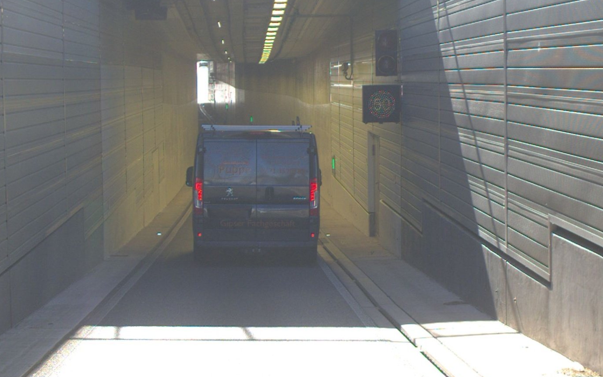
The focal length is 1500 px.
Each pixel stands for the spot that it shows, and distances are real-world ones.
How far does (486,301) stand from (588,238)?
4.90 m

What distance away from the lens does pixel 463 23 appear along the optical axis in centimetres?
1839

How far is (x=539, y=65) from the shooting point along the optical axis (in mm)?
13631

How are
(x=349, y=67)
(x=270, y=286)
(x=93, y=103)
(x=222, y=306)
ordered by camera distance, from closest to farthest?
1. (x=222, y=306)
2. (x=270, y=286)
3. (x=93, y=103)
4. (x=349, y=67)

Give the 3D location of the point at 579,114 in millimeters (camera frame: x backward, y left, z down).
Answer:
(-11971, -2203, -581)

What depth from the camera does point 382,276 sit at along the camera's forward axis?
2116cm

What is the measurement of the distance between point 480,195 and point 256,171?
6.48 metres

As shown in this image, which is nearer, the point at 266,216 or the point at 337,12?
the point at 266,216

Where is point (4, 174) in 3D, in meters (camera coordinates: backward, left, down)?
(-13.62, 2.71, -0.12)

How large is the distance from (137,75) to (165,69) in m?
8.71

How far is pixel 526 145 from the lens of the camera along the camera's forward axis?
46.8 feet

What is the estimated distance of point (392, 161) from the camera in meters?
30.9

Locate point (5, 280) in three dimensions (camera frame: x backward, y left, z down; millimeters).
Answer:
(-13643, 2710, 837)

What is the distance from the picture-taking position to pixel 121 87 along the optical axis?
2581cm

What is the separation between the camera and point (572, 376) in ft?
36.8

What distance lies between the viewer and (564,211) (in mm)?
12633

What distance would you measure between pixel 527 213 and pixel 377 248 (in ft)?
42.3

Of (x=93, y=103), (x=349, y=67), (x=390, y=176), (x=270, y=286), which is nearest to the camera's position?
(x=270, y=286)

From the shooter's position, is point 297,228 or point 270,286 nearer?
point 270,286

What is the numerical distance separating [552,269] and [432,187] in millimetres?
8895

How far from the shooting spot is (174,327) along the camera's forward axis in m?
14.8

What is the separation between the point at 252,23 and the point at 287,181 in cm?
1453

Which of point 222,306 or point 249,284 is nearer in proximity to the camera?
point 222,306
